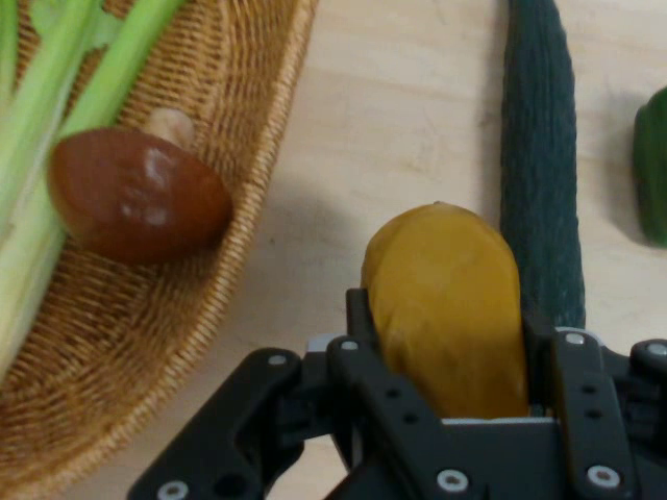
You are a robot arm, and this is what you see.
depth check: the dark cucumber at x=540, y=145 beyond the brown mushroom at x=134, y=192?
yes
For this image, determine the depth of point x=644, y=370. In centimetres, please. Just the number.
13.8
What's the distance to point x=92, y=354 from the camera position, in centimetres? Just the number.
29.5
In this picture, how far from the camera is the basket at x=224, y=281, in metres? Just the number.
0.247
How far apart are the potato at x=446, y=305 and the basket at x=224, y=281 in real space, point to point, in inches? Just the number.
4.3
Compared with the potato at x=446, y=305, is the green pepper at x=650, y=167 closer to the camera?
no
